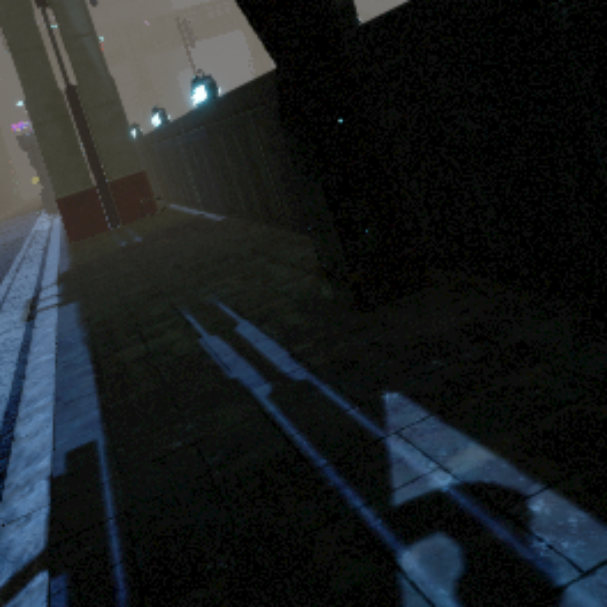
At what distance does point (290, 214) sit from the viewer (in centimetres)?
903

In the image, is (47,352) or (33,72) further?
(33,72)

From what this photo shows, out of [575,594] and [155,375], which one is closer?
[575,594]

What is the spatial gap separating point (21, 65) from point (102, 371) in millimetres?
12767

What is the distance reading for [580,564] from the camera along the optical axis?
8.15 ft

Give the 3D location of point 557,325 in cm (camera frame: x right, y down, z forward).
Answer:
(135, 7, 417)

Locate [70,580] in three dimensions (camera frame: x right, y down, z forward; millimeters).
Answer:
(-975, 1092, 3283)

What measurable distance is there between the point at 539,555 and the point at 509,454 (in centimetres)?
62

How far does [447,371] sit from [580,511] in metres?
1.40

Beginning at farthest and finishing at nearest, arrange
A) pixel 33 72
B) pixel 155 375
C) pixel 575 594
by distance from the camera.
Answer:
pixel 33 72 > pixel 155 375 > pixel 575 594

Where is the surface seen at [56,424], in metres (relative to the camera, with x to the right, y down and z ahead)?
(-1.70, 0.77, 5.19)

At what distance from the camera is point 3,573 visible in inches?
136

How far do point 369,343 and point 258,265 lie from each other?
3490mm

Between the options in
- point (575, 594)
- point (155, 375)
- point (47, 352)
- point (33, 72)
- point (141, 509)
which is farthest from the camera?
point (33, 72)

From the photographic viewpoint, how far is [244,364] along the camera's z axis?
203 inches

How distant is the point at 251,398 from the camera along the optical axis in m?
4.53

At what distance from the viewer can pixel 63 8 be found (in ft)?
53.0

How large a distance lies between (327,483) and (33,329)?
604cm

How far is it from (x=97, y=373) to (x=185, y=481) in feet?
8.24

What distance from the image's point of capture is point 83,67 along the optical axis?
16.6m

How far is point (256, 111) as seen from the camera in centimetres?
871

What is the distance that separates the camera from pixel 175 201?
1819cm

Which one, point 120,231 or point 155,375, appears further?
point 120,231
